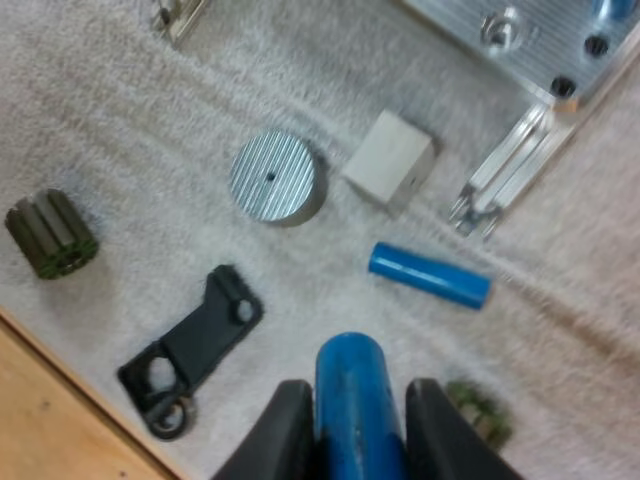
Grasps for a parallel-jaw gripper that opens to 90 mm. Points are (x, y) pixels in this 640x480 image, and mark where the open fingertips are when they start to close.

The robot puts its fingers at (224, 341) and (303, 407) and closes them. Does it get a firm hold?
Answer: No

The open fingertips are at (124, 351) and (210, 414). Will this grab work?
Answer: Yes

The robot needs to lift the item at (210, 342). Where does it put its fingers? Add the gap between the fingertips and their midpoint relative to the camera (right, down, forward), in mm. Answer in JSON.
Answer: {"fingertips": [[163, 315], [226, 384]], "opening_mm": 58, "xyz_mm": [-80, 60, 366]}

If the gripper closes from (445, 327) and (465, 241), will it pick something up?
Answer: Yes

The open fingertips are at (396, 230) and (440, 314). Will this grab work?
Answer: No

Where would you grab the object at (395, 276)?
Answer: [[416, 310], [441, 240]]

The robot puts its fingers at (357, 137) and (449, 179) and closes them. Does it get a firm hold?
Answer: Yes

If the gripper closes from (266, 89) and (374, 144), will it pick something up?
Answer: No

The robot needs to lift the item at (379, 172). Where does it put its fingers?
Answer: [[354, 146], [433, 197]]

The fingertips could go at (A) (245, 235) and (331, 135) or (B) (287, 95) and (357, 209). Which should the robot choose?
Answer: A

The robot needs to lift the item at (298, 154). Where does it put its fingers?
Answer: [[256, 237], [313, 127]]

